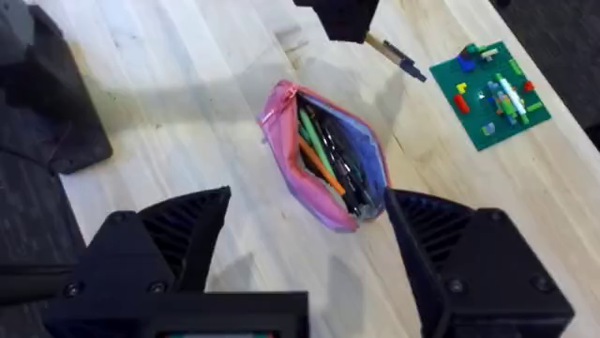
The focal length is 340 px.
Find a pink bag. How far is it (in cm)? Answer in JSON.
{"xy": [277, 118], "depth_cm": 44.4}
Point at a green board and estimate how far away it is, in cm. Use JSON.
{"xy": [448, 74], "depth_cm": 57.7}
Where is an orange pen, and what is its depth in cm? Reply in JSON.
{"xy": [305, 146], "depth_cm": 46.3}
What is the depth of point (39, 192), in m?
1.269
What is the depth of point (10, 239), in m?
1.209
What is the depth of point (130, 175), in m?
0.463
